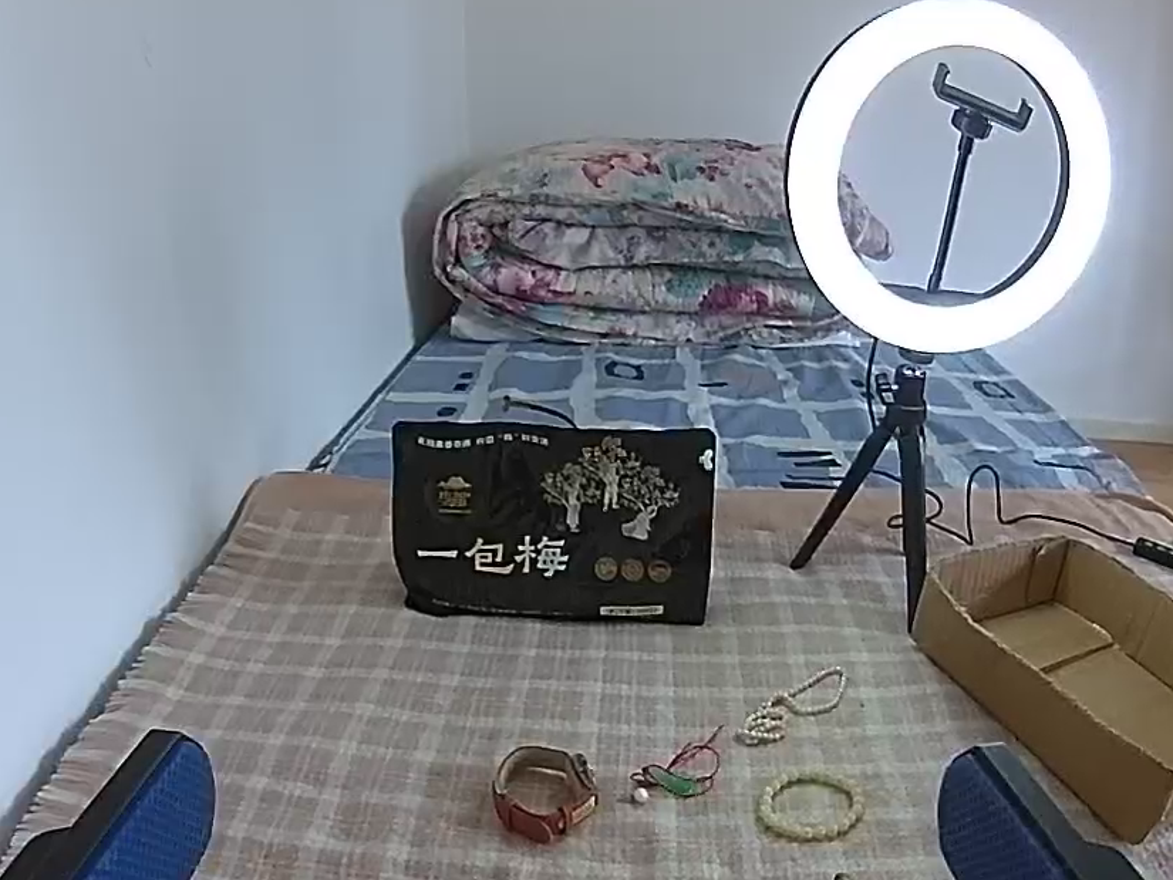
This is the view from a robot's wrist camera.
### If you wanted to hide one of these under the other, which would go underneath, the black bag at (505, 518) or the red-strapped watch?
the red-strapped watch

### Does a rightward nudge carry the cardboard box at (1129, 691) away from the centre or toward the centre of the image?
away from the centre

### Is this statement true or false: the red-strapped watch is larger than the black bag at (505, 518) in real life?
false

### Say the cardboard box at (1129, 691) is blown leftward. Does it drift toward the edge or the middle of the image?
the middle

